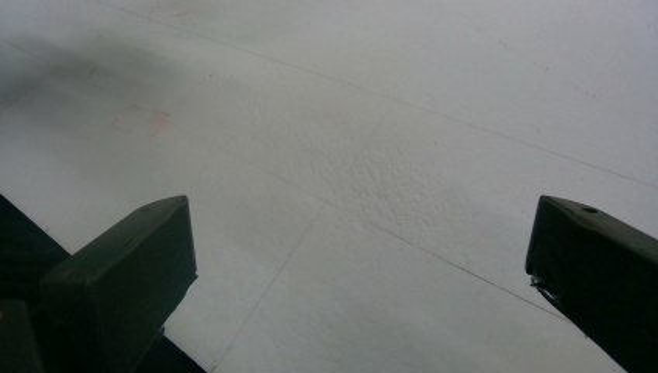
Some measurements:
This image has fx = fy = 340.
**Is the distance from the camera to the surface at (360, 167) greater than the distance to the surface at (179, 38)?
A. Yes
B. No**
B. No

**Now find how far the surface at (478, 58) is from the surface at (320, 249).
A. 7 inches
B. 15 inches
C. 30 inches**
A. 7 inches

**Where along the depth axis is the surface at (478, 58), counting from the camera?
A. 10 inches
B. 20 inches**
A. 10 inches

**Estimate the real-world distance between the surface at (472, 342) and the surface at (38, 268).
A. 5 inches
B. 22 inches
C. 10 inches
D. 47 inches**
C. 10 inches

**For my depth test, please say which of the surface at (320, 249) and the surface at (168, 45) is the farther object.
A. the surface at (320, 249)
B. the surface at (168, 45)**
B. the surface at (168, 45)

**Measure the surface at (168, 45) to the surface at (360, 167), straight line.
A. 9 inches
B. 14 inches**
A. 9 inches

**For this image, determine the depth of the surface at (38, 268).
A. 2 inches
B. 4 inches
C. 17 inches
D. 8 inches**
D. 8 inches

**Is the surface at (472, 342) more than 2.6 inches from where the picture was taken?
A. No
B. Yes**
B. Yes

